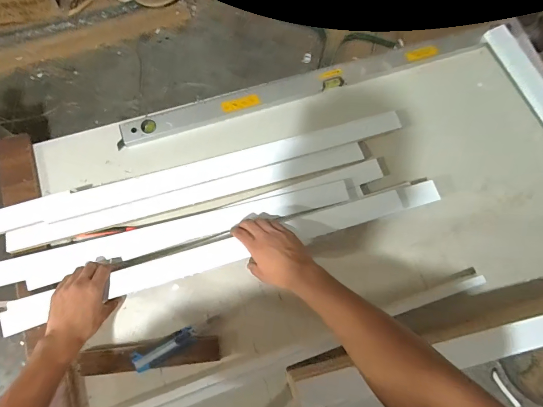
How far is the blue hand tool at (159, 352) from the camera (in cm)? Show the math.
Opposite edges: (132, 365), (194, 334)
True size across the line of sight ≈ 13.0 cm
Size in the image = √((194 - 132)² + (365 - 334)²) = 69 px
Focal length ≈ 320 px
Depth = focal length × true size / size in the image = 320 × 13.0 / 69 = 60.3 cm
